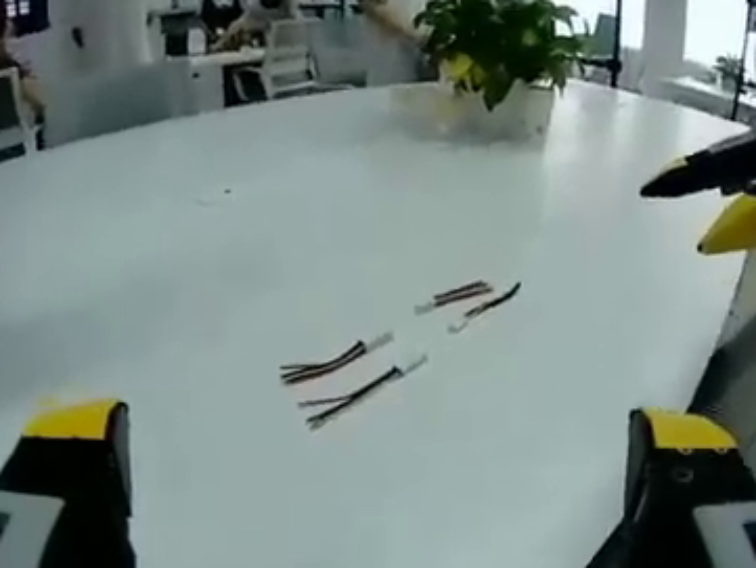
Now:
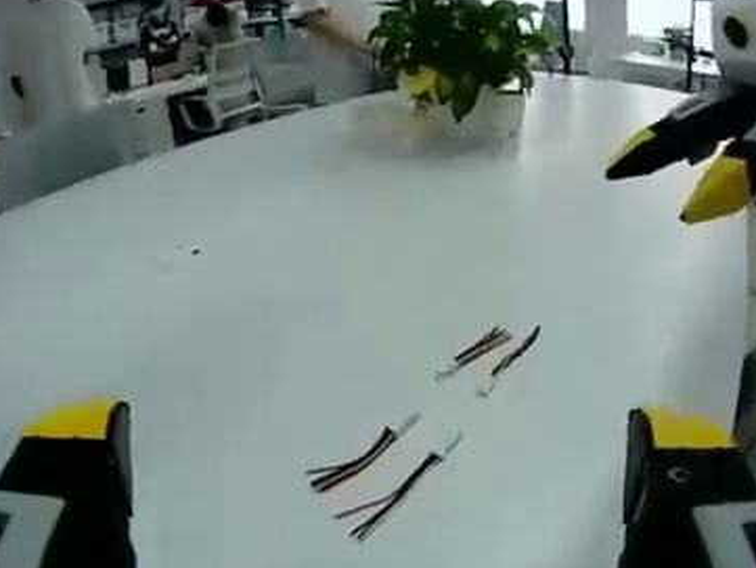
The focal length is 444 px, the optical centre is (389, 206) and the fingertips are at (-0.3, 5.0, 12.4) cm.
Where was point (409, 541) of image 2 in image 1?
[356, 435]
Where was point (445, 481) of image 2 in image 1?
[404, 392]
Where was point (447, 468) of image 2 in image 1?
[407, 382]
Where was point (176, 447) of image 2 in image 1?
[173, 343]
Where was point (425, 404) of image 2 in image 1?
[398, 329]
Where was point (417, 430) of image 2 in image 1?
[387, 348]
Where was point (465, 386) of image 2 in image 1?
[440, 321]
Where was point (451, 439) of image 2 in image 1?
[414, 359]
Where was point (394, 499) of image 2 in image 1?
[352, 399]
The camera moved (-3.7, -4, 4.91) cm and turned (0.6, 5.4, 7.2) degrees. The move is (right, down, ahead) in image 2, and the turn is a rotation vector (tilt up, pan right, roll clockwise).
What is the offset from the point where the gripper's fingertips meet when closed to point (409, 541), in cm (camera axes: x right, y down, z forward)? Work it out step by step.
Same point in image 1: (356, 435)
Lens distortion: too large to triangulate
Depth ≈ 19.9 cm
Right of the camera ≈ 1.1 cm
Down from the camera ≈ 19.0 cm
From the fingertips = (right, down, depth) - fingertips = (1.1, 19.0, 19.9) - (-0.3, 5.0, 12.4) = (1.4, 14.0, 7.5) cm
Between the fingers? no
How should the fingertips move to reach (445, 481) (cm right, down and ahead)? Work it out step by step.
Same point in image 1: (404, 392)
Lens distortion: too large to triangulate
Depth ≈ 23.8 cm
Right of the camera ≈ 3.5 cm
Down from the camera ≈ 17.2 cm
From the fingertips = (right, down, depth) - fingertips = (3.5, 17.2, 23.8) - (-0.3, 5.0, 12.4) = (3.8, 12.2, 11.4) cm
Between the fingers? no
